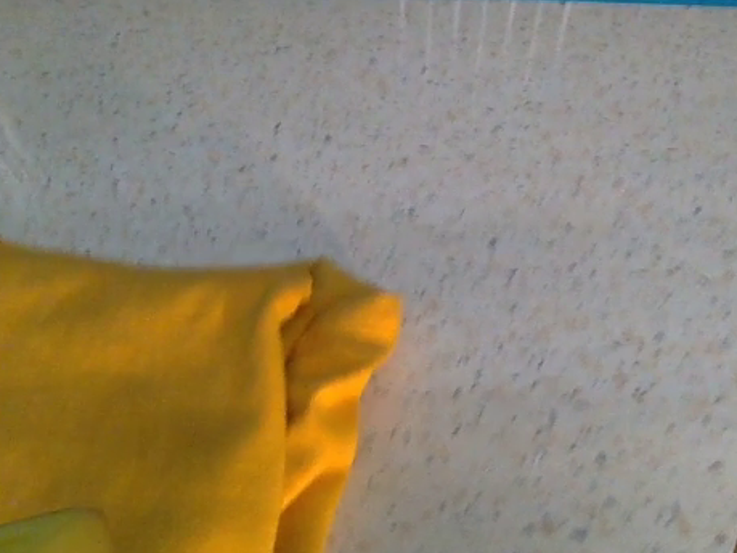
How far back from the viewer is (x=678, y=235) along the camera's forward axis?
25.0cm

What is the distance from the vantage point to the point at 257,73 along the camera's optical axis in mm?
337

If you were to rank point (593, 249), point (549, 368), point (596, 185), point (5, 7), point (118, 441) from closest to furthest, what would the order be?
point (118, 441) < point (549, 368) < point (593, 249) < point (596, 185) < point (5, 7)

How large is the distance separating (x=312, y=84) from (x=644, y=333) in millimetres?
206

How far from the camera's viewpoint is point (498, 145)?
0.955 ft

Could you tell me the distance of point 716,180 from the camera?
0.271 m

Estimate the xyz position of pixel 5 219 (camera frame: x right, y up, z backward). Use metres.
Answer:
(-0.150, 0.023, -0.270)

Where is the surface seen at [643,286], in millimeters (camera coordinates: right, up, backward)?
(105, -4, -232)

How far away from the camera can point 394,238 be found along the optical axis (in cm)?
25.4

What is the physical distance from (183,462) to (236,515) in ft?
0.067

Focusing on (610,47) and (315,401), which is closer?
(315,401)

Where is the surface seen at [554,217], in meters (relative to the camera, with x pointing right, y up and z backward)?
(0.078, 0.024, -0.258)

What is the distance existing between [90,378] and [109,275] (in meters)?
0.042

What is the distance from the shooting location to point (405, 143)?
0.964 feet

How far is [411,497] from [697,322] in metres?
0.125

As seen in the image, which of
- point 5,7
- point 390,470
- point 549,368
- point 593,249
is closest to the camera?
point 390,470

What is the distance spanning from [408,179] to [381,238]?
3.8cm

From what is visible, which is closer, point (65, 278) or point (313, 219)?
point (65, 278)

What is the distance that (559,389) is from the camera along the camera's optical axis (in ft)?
0.672

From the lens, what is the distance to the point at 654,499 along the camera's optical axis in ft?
0.585

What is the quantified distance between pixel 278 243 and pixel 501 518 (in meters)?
0.136

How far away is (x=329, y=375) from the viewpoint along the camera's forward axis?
0.184 meters

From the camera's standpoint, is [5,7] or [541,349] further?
[5,7]
